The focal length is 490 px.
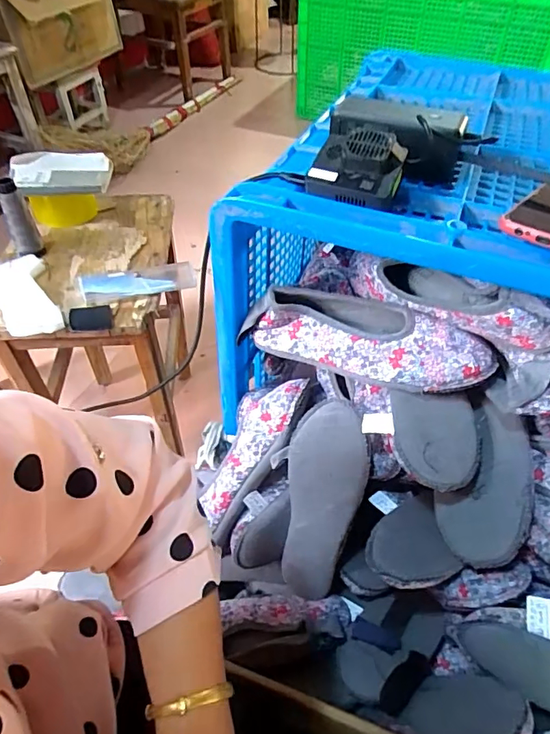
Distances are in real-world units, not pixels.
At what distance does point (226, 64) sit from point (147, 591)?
270.8cm

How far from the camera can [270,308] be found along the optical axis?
0.525m

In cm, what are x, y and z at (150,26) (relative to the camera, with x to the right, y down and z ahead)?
(-52.6, -143.7, 206.5)

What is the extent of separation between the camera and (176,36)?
2.026m

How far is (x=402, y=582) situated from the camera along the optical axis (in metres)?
0.480

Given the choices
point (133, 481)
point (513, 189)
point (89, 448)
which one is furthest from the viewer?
point (513, 189)

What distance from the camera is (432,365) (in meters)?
0.478

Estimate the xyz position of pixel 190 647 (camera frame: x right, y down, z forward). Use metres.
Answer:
(-0.051, 0.169, 0.295)

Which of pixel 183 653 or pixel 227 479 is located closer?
pixel 183 653

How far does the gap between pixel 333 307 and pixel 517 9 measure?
67.45 inches

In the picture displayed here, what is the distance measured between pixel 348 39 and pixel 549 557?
1.986 m

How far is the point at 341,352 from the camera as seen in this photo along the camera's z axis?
1.676ft

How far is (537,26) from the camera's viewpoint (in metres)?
1.640

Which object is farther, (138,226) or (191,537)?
(138,226)

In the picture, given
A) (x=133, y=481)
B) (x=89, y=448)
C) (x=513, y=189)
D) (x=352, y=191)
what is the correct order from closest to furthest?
(x=89, y=448)
(x=133, y=481)
(x=352, y=191)
(x=513, y=189)

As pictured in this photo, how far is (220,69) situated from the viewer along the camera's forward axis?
8.028 feet

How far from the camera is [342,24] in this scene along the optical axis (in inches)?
71.51

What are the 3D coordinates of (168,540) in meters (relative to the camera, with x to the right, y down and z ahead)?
(-0.069, 0.112, 0.316)

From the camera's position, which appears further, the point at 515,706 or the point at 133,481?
the point at 515,706

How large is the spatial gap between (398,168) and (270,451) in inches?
12.79

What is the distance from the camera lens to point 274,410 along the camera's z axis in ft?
1.874

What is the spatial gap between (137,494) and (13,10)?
6.045 ft

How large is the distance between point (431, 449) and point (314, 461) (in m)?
0.139
